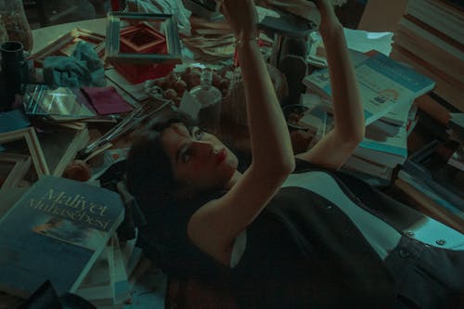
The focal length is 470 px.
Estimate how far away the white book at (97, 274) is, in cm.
73.0
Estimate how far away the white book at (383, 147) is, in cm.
105.7
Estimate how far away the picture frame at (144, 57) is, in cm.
131.2
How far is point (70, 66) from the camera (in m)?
1.221
